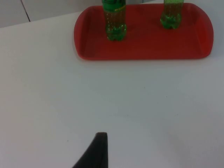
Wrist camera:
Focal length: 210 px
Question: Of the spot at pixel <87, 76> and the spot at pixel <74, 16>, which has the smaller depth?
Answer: The spot at pixel <87, 76>.

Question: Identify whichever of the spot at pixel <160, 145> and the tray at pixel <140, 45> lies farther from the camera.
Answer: The tray at pixel <140, 45>.

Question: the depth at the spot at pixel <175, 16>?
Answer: 61.3 cm.

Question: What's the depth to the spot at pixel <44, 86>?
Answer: 52.6 cm.

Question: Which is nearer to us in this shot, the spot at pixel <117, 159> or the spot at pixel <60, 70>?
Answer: The spot at pixel <117, 159>.

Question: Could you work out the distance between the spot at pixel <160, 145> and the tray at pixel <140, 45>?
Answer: 29.4 cm.

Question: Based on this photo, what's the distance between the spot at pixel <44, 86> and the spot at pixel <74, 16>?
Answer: 30.5 cm.

